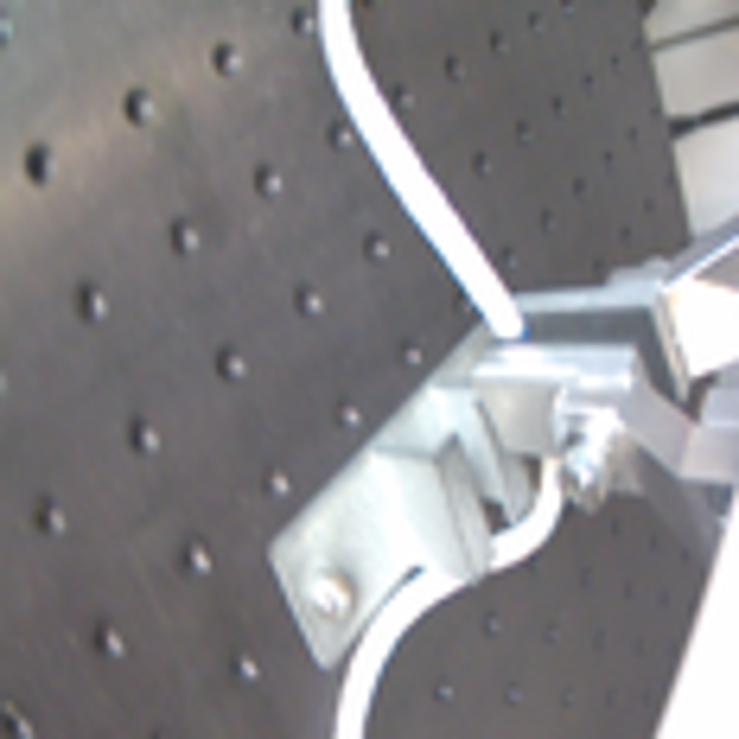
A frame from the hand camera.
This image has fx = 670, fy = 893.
Which would the camera see as farther away: the grey metal bracket @ (442,487) or the spot at pixel (15,35)? Return JSON.
=> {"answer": "grey metal bracket @ (442,487)"}
Estimate depth: the spot at pixel (621,563). Measure in cm. Return JSON.
=> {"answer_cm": 26}
